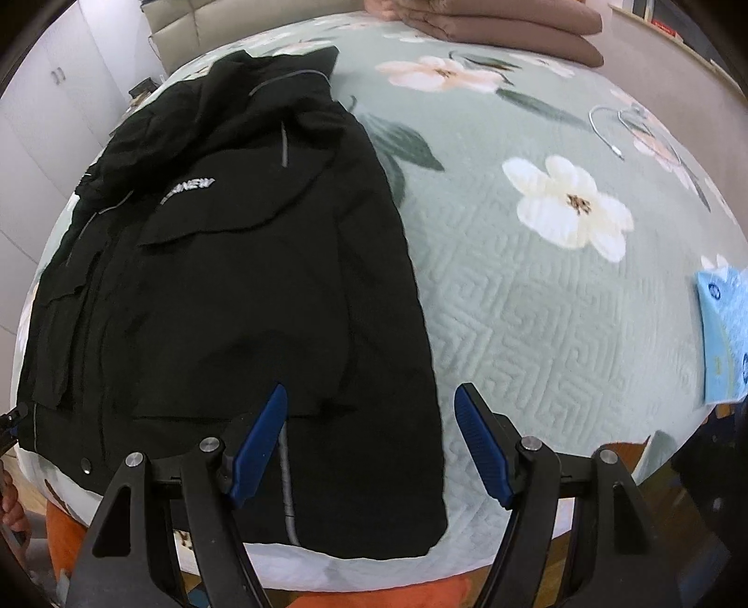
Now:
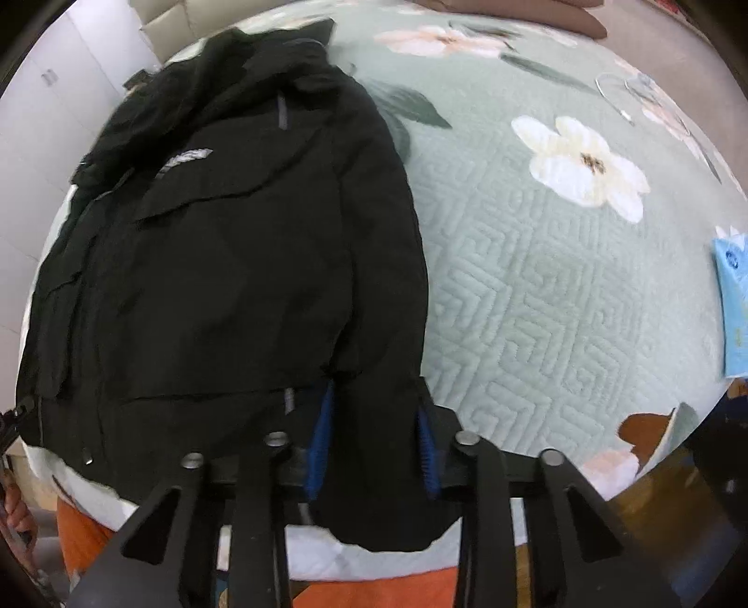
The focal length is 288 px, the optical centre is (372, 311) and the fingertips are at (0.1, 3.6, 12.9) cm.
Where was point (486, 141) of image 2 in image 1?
[477, 185]
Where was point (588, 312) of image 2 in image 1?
[564, 350]
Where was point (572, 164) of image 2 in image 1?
[559, 206]
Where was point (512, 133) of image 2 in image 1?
[502, 176]
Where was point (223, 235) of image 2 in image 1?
[227, 270]
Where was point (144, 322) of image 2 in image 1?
[150, 345]
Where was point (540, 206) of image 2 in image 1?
[524, 250]
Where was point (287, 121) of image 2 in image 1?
[288, 158]
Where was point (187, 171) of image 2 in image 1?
[191, 201]
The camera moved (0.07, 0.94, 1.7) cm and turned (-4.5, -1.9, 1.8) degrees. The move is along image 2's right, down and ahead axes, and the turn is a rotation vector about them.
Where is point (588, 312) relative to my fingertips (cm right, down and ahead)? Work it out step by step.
Same point in image 1: (564, 350)
Lens distortion: too large to triangulate
Depth by eye ≈ 14.1 cm
Right of the camera ≈ 13.4 cm
Down from the camera ≈ 0.0 cm
From the fingertips = (right, down, depth) − fingertips = (13.4, 0.0, 14.1) − (0.1, 3.6, 12.9) = (13.3, -3.6, 1.2) cm
Between the fingers? no
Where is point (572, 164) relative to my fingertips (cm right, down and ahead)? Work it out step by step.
Same point in image 1: (559, 206)
Lens distortion: too large to triangulate
Depth by eye ≈ 17.9 cm
Right of the camera ≈ 17.3 cm
Down from the camera ≈ -12.7 cm
From the fingertips = (right, down, depth) − fingertips = (17.3, -12.7, 17.9) − (0.1, 3.6, 12.9) = (17.2, -16.3, 5.0) cm
Between the fingers? no
